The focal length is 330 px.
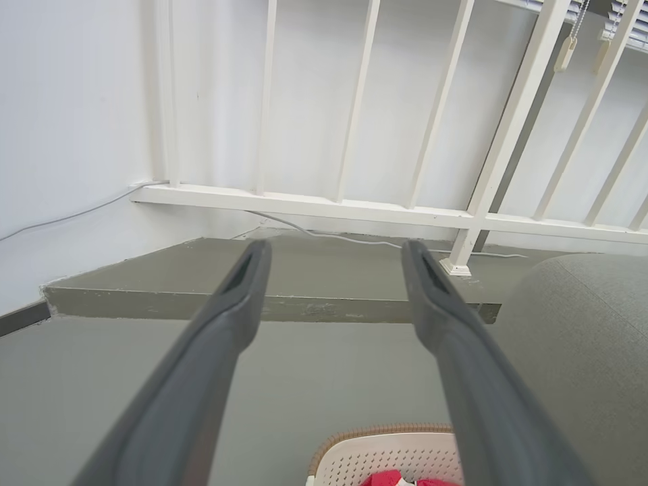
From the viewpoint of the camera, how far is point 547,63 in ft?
2.537

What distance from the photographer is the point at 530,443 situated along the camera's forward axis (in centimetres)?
5.3

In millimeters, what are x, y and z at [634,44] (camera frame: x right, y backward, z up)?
(755, -738, 482)

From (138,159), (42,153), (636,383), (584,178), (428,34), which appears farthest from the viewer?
(584,178)

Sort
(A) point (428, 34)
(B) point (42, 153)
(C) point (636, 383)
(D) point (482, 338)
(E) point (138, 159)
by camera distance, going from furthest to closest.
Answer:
1. (A) point (428, 34)
2. (E) point (138, 159)
3. (B) point (42, 153)
4. (C) point (636, 383)
5. (D) point (482, 338)

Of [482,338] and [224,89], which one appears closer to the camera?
[482,338]

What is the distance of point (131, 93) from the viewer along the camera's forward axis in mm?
617

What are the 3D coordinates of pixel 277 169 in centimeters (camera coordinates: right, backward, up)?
(-14.0, -99.0, 22.4)

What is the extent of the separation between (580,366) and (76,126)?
924 mm

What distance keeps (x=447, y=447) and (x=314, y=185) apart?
2.518 ft

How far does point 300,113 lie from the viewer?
923 mm

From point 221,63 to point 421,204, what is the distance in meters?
0.739

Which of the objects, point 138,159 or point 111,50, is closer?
point 111,50

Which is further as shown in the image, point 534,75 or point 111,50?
point 534,75

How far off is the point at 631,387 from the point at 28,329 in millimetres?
1034

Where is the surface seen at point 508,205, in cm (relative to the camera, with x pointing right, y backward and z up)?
(61.7, -108.9, 12.6)

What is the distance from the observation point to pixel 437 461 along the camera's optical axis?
486 mm

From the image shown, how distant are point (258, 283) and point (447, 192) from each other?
1118mm

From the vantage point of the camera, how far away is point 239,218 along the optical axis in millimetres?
990

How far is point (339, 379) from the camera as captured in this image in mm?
671

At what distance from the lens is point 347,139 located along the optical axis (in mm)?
732

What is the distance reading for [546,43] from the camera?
2.226 feet

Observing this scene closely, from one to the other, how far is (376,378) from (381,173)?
0.622 meters
